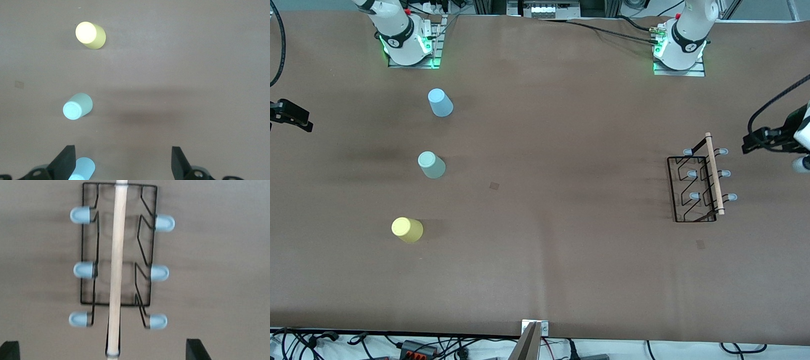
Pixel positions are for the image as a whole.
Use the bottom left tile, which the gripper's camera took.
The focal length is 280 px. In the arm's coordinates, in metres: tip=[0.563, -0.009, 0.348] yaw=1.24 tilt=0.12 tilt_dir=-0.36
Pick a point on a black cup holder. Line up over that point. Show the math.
Black cup holder: at (96, 247)
Where the gripper would land: (114, 256)
Offset right in the image ~ -0.037 m
Offset up in the image ~ -0.024 m, ignoring height (the point only appears above the landing spot because of the viewpoint)
Image right, in the arm's axes = (cos(yaw), sin(yaw)) = (cos(1.24), sin(1.24)) = (0.325, 0.946)
Image up, in the arm's axes = (-sin(yaw), cos(yaw)) = (-0.946, 0.325)
Move = offset right * image right + offset up * image up = -0.037 * (0.325, 0.946) + (-0.024) * (-0.946, 0.325) = (0.011, -0.043) m
Target = tip + move = (0.563, -0.009) + (0.011, -0.043) = (0.574, -0.052) m
Length of the move = sqrt(0.011**2 + (-0.043)**2) = 0.044 m
Already lined up (within 0.02 m)? 0.044 >= 0.02, so no
